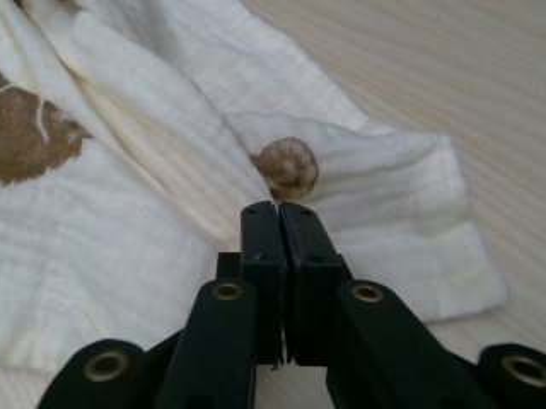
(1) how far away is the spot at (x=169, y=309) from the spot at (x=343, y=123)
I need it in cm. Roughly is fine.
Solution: Approximately 11 cm.
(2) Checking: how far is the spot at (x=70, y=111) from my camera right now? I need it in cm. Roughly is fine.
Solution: Approximately 10 cm.
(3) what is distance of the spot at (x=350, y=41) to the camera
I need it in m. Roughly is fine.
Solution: Approximately 0.19 m.
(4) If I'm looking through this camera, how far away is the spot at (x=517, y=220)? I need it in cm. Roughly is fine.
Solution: Approximately 15 cm.
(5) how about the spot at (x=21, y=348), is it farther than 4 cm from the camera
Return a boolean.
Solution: True
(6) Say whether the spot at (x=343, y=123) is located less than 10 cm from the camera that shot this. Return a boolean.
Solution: False
